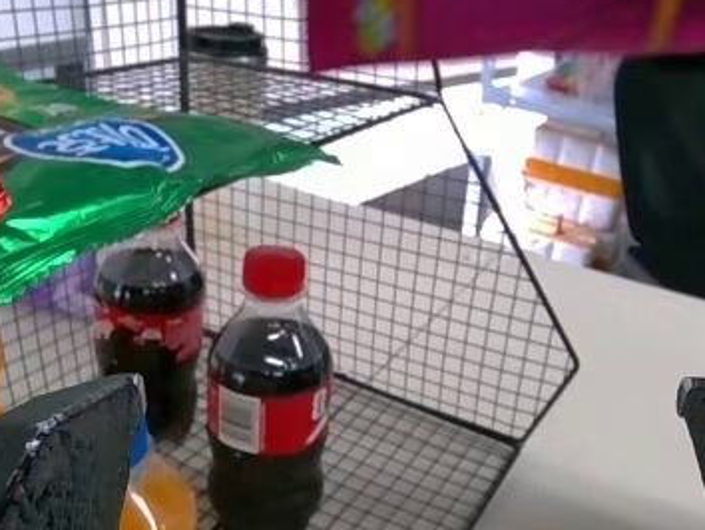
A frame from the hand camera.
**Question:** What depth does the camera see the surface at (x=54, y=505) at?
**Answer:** From where the picture was taken, the surface at (x=54, y=505) is about 0.071 metres away.

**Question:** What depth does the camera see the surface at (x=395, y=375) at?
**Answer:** From where the picture was taken, the surface at (x=395, y=375) is about 0.532 metres away.

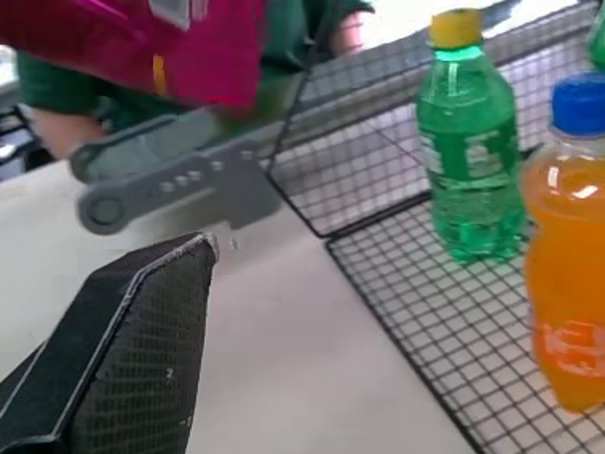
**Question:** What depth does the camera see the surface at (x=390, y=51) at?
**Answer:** From where the picture was taken, the surface at (x=390, y=51) is about 0.607 metres away.

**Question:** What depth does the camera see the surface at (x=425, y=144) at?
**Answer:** From where the picture was taken, the surface at (x=425, y=144) is about 0.369 metres away.

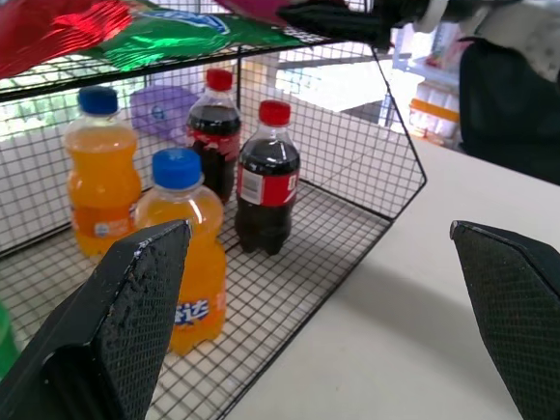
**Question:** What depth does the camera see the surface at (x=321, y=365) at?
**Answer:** From where the picture was taken, the surface at (x=321, y=365) is about 0.292 metres away.

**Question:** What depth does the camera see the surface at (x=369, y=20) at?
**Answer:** From where the picture was taken, the surface at (x=369, y=20) is about 0.276 metres away.

